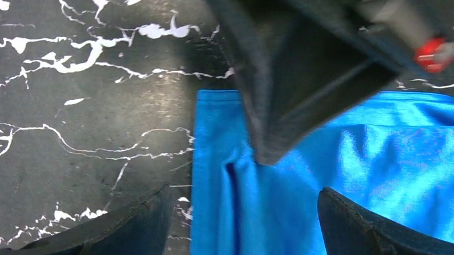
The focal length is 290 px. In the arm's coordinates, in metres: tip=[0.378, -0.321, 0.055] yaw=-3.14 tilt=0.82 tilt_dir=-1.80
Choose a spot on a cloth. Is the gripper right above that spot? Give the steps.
Cloth: at (416, 154)
Spot straight below the gripper: (230, 178)
Gap right in the picture ≈ 0.129 m
Gap up in the picture ≈ 0.016 m
Picture right, in the arm's axes = (cos(yaw), sin(yaw)) = (cos(-3.14), sin(-3.14)) = (-1.000, -0.002)
Picture up, in the arm's axes = (-sin(yaw), cos(yaw)) = (0.002, -1.000)
Move = gap right · picture right + gap up · picture up = 0.129 · (-1.000, -0.002) + 0.016 · (0.002, -1.000) = (-0.129, -0.016) m
New position = tip + move = (0.378, -0.321) + (-0.129, -0.016) = (0.249, -0.337) m
Distance to move = √((-0.129)² + (-0.016)²) = 0.130 m
Lined up (within 0.02 m)? 0.130 ≥ 0.02, so no
